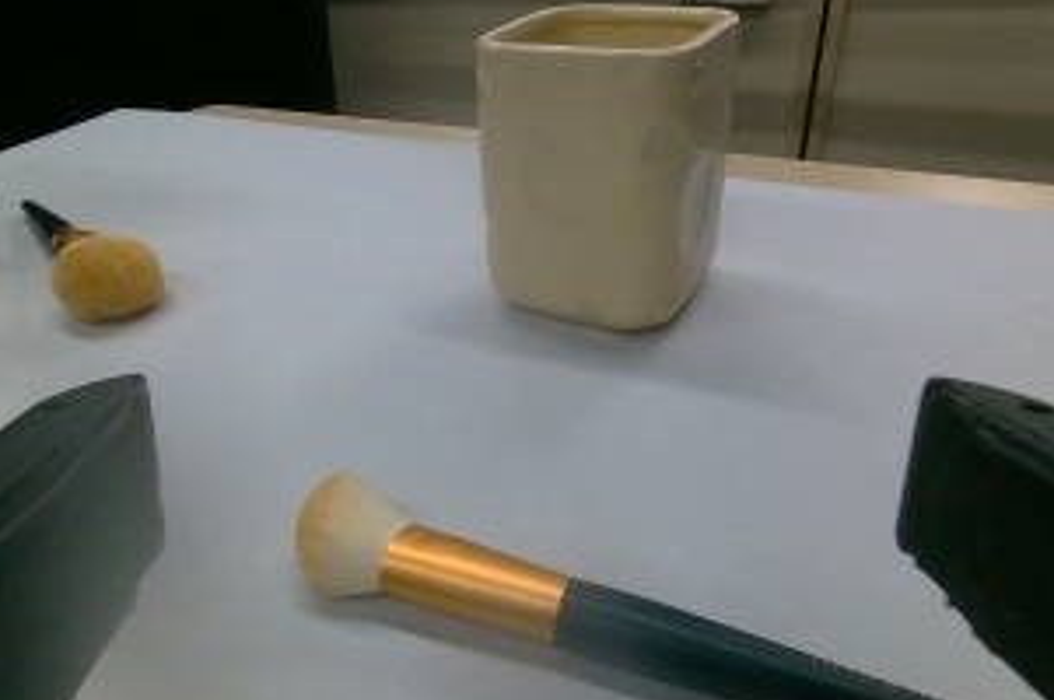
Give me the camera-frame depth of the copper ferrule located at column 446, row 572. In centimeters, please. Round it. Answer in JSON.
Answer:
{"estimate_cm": 19}
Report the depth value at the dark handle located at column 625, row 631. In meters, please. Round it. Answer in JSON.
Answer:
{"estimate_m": 0.17}
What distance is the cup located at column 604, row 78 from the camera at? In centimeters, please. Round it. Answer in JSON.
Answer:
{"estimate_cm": 25}
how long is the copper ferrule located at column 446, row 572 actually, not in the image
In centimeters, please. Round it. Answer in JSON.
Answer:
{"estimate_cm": 5}
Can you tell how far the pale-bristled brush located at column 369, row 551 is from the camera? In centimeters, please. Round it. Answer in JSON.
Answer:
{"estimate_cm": 20}
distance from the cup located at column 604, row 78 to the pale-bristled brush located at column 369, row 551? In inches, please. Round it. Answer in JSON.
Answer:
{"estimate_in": 7}
